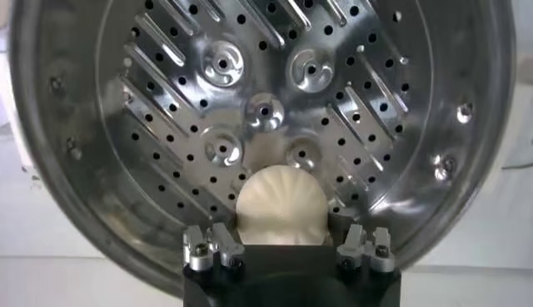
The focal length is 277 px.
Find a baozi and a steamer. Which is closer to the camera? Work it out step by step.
Baozi: at (281, 204), depth ~ 23.4 cm
Steamer: at (50, 125), depth ~ 18.4 cm
Compare the depths: 18.4 < 23.4
Closer: steamer
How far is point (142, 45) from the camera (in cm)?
22.0
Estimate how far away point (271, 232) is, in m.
0.231
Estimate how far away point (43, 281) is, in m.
0.444
